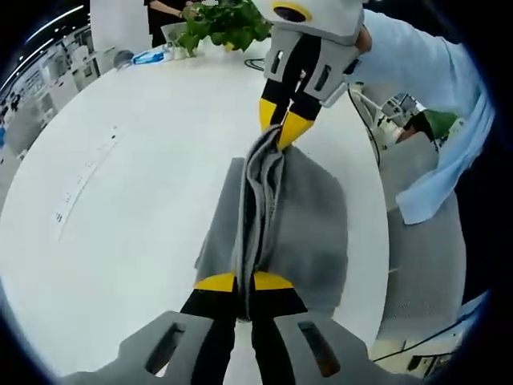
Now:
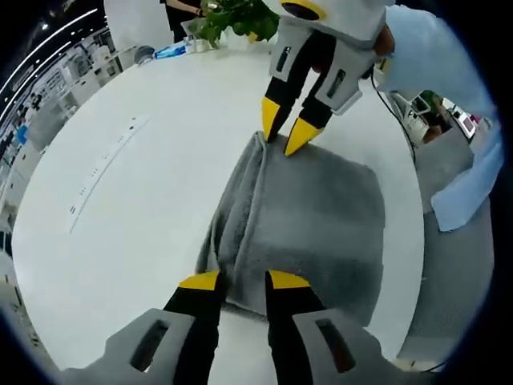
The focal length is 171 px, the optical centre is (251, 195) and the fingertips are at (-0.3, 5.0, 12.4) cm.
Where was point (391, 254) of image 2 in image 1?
[357, 249]
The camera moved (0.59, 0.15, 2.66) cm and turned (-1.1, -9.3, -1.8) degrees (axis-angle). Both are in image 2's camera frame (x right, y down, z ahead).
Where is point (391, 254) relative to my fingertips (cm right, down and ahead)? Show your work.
Same point in image 1: (357, 249)
Lens distortion: too large to triangulate
Estimated depth ≈ 16.2 cm
Right of the camera ≈ 19.0 cm
Down from the camera ≈ 8.0 cm
Offset = (right, down, depth) − fingertips = (19.0, 8.0, 16.2) − (-0.3, 5.0, 12.4) = (19.3, 3.0, 3.8) cm
If I closed now, would that point be between the fingertips? no
